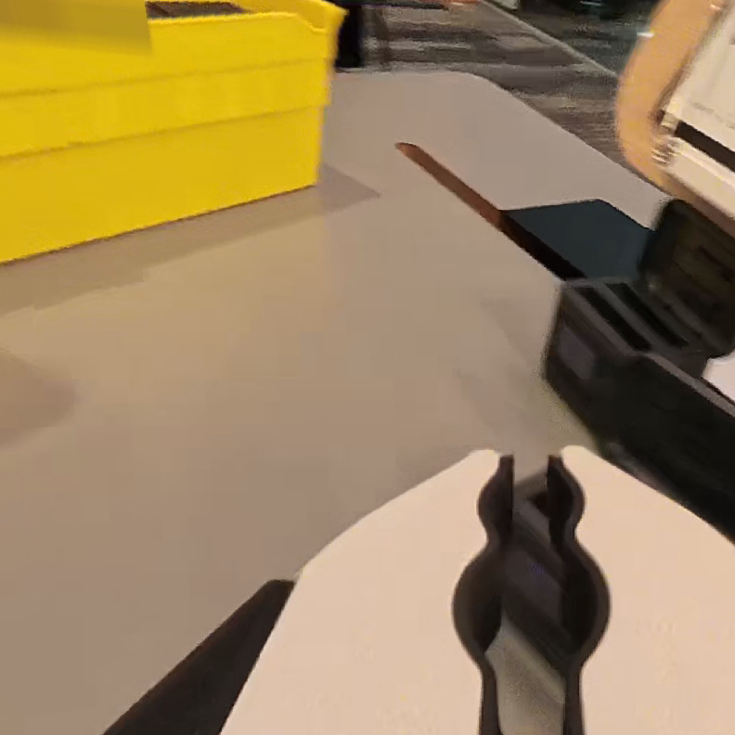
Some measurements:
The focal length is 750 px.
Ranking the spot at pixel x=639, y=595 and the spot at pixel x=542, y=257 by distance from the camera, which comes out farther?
the spot at pixel x=542, y=257
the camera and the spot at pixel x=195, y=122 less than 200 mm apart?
no
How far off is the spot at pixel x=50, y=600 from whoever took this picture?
about 260 mm
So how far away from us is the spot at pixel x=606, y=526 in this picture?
about 98 mm
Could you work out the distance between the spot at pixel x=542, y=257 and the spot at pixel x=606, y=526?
about 428 mm
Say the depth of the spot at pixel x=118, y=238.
about 461 mm
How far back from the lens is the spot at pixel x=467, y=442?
about 334 mm
